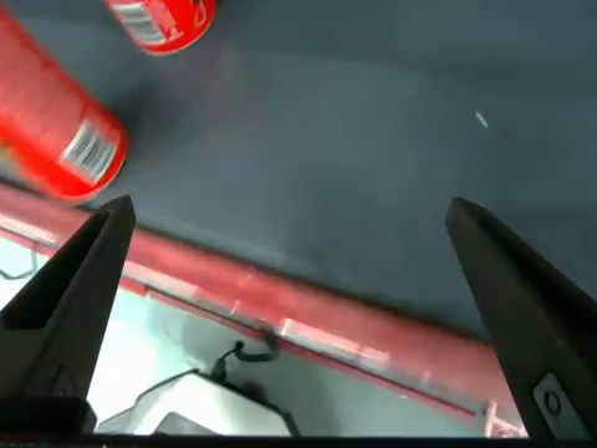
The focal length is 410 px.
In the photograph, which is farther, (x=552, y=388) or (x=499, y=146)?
(x=499, y=146)

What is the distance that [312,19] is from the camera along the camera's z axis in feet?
0.867

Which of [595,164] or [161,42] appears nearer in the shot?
[595,164]

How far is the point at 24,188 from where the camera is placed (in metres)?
0.259

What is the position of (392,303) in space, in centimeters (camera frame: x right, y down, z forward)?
(4.3, 3.8, 19.8)

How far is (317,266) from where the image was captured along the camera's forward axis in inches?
8.20

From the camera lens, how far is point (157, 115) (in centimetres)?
25.6

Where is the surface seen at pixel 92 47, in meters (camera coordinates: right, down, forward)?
(-0.153, -0.131, 0.289)

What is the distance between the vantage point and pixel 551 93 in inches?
8.87

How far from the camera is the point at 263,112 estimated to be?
245 millimetres

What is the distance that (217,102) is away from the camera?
9.92 inches

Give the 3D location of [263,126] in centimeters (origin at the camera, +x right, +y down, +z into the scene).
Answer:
(-2.2, -5.8, 24.2)

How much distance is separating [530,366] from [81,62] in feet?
1.058

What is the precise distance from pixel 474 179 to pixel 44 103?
213 mm

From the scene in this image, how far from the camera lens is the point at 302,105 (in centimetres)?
24.3

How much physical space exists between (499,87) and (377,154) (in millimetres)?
74

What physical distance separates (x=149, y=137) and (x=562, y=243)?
0.229m

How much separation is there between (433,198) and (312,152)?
0.068 meters

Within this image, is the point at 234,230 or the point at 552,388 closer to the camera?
the point at 552,388

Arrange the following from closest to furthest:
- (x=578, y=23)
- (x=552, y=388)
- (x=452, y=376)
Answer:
1. (x=552, y=388)
2. (x=452, y=376)
3. (x=578, y=23)

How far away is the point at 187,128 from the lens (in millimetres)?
249

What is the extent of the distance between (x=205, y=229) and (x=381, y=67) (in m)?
0.139

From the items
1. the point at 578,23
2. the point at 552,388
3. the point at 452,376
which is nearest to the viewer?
the point at 552,388
